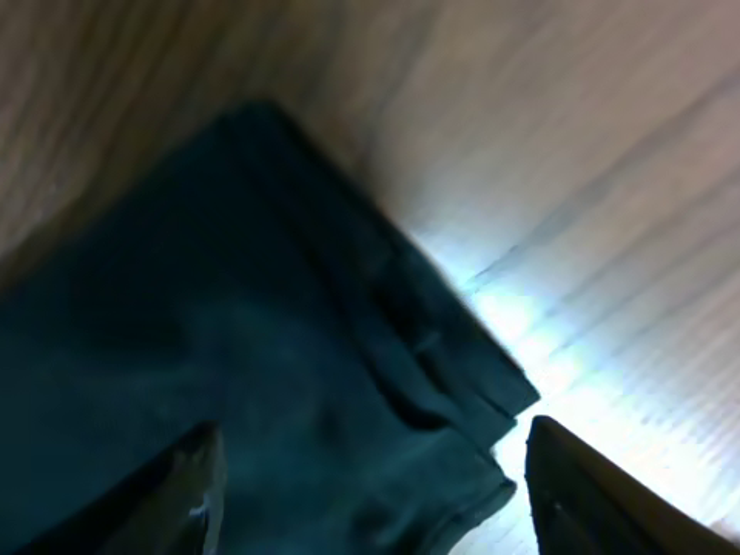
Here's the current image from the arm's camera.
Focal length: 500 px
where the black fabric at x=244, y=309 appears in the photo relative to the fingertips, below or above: above
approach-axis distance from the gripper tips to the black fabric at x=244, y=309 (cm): 4.4
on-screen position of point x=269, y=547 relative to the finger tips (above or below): below
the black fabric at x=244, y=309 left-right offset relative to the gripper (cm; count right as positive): -3.4
